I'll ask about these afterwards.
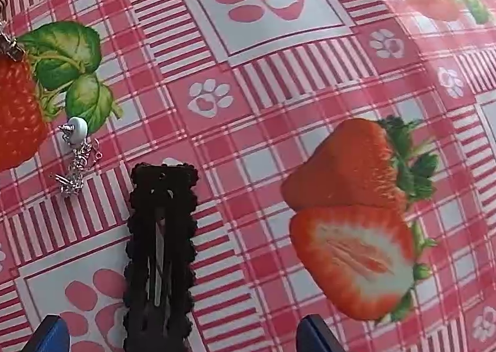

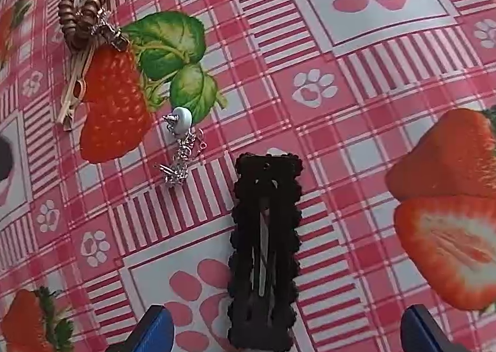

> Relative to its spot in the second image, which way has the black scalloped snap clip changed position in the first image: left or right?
left
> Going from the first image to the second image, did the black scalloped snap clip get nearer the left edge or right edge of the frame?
right edge
